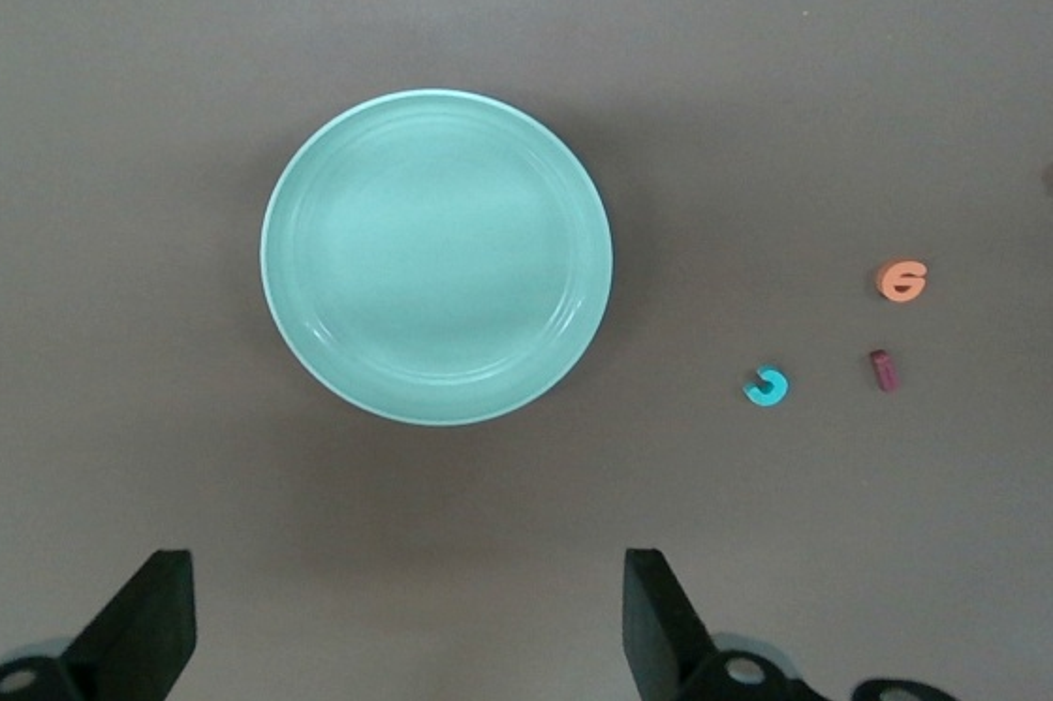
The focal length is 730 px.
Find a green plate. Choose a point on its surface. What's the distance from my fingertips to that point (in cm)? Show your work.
Where the fingertips would meet: at (411, 565), depth ≈ 16.4 cm
Green plate: at (437, 243), depth ≈ 42.7 cm
Forward = object depth - fingertip depth = 42.7 - 16.4 = 26.3 cm
Right of the fingertips ≈ -0.1 cm
Down from the fingertips ≈ -9.0 cm
Distance = sqrt(forward^2 + right^2 + down^2) = sqrt(26.3^2 + (-0.1)^2 + (-9.0)^2) = 27.8 cm
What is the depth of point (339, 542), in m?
0.505
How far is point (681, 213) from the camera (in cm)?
42.4
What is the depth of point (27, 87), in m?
0.406
